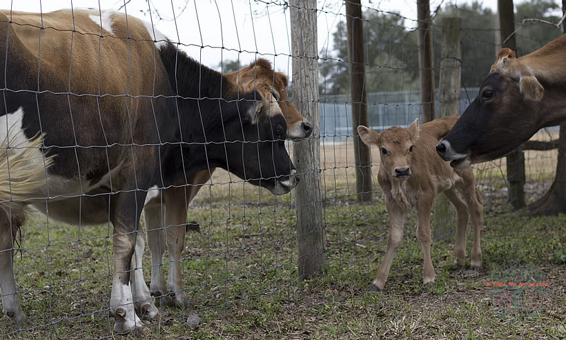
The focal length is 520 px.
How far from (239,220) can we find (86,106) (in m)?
5.18

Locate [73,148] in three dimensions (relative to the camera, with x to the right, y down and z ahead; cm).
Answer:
(-139, -14, 346)

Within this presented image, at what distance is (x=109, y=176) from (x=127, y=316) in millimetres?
1008

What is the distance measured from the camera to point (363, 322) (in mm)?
3775

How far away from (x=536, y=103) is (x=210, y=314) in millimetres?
3168

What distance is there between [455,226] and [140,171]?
445cm

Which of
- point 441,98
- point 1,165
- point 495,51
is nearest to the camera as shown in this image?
point 1,165

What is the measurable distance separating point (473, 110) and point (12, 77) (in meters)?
3.55

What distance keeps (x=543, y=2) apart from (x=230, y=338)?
27.8 m

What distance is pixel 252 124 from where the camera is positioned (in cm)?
459

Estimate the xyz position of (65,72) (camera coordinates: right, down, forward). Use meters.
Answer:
(-1.44, -0.65, 3.47)

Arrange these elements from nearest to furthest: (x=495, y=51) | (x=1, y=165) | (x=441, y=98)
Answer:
(x=1, y=165) < (x=441, y=98) < (x=495, y=51)

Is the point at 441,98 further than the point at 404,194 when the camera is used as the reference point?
Yes

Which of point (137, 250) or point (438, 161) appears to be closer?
point (137, 250)

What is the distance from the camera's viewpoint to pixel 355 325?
12.2ft

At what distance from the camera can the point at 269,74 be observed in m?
4.76

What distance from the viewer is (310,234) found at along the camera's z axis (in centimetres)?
496

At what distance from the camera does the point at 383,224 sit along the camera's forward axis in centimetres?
775

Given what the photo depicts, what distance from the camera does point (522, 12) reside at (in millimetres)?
27703

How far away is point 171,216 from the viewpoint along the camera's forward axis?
4.80 m

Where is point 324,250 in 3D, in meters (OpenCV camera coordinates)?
(0.40, 0.78, 5.08)

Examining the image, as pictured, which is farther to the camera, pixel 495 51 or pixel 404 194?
pixel 495 51

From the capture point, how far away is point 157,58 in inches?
168
